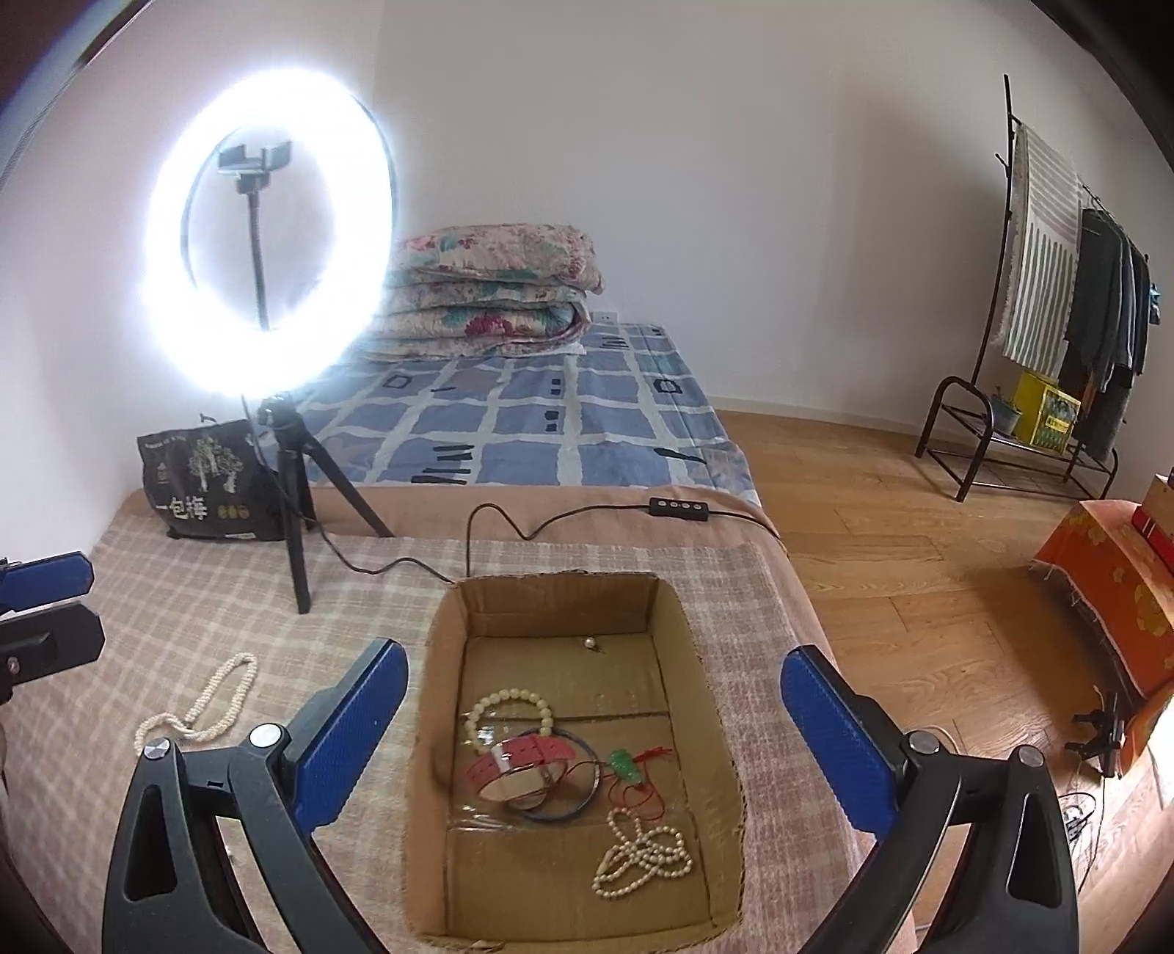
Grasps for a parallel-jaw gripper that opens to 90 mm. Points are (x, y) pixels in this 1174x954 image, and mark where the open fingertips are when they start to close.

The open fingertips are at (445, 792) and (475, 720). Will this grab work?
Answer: No

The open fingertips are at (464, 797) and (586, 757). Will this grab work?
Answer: Yes

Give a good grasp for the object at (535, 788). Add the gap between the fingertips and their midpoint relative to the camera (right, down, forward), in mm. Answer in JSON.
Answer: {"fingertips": [[459, 750], [584, 798]], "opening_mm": 84, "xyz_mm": [-44, 160, 237]}

